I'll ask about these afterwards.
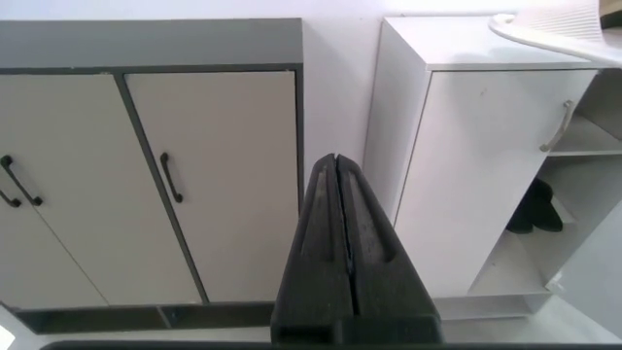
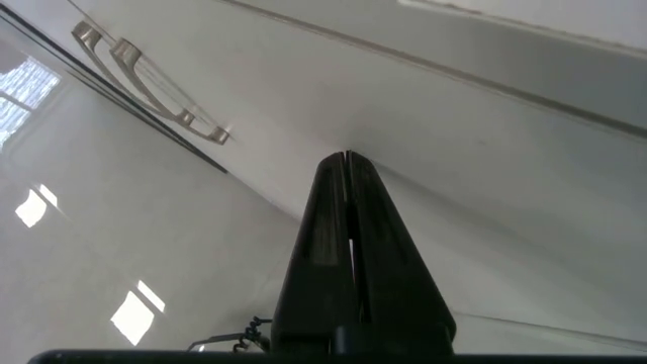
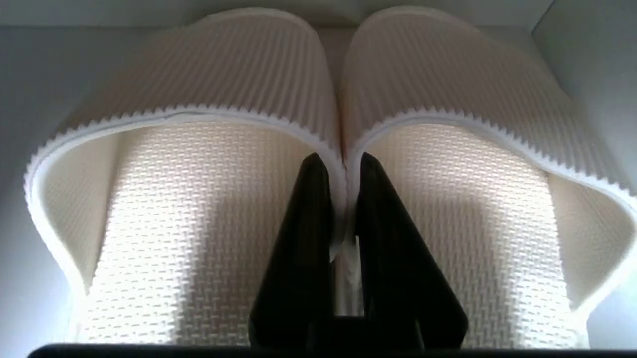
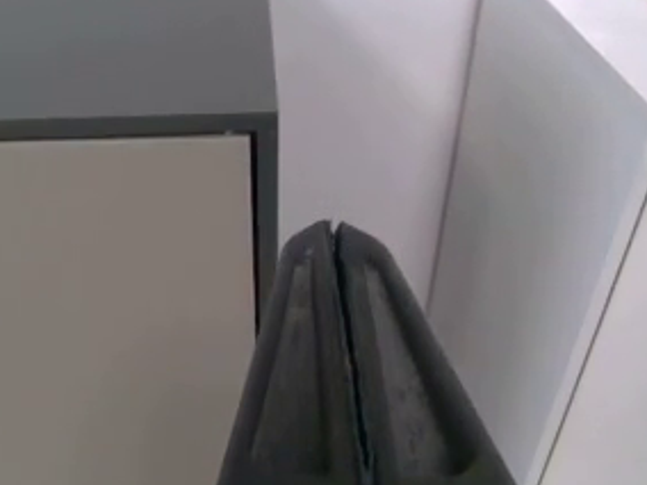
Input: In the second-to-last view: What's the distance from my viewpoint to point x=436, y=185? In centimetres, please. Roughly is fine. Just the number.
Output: 16
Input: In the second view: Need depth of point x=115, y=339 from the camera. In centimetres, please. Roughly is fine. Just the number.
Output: 85
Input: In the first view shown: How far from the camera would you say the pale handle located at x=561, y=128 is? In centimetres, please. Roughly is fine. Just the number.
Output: 48
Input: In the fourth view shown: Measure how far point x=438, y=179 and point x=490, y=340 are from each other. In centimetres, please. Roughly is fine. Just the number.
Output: 16
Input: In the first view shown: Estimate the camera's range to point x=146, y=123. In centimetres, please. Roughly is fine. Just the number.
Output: 45
